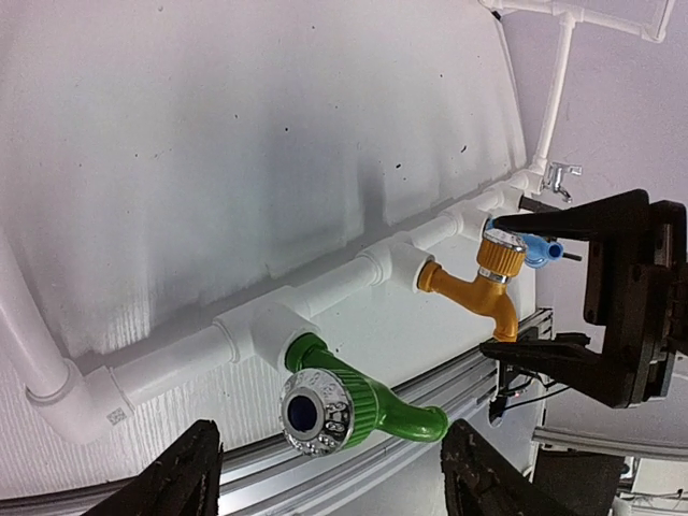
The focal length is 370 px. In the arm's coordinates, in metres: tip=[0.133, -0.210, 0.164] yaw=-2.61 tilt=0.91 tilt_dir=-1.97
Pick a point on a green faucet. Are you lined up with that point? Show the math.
Green faucet: pixel (333, 403)
Where the gripper would land if lowered vertically: (163, 349)
Offset right in the image ≈ 0.027 m
Offset up in the image ≈ -0.005 m
Image right, in the arm's axes = (cos(yaw), sin(yaw)) = (cos(-2.61), sin(-2.61)) = (-0.862, -0.507)
Image up, in the arm's axes = (-sin(yaw), cos(yaw)) = (0.507, -0.862)
Move = offset right × image right + offset up × image up = 0.027 × (-0.862, -0.507) + (-0.005) × (0.507, -0.862) = (-0.026, -0.009) m
New position = tip + move = (0.133, -0.210) + (-0.026, -0.009) = (0.107, -0.219) m
Distance to move = √((-0.026)² + (-0.009)²) = 0.028 m
Lined up (within 0.02 m)? 0.028 ≥ 0.02, so no
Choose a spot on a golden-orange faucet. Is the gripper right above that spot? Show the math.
Golden-orange faucet: pixel (484, 296)
Where the gripper would land if lowered vertically: (163, 349)
Offset right in the image ≈ 0.210 m
Offset up in the image ≈ 0.024 m
Image right, in the arm's axes = (cos(yaw), sin(yaw)) = (cos(-2.61), sin(-2.61)) = (-0.862, -0.507)
Image up, in the arm's axes = (-sin(yaw), cos(yaw)) = (0.507, -0.862)
Move = offset right × image right + offset up × image up = 0.210 × (-0.862, -0.507) + 0.024 × (0.507, -0.862) = (-0.169, -0.127) m
New position = tip + move = (0.133, -0.210) + (-0.169, -0.127) = (-0.036, -0.337) m
Distance to move = √((-0.169)² + (-0.127)²) = 0.211 m
Lined up (within 0.02 m)? 0.211 ≥ 0.02, so no
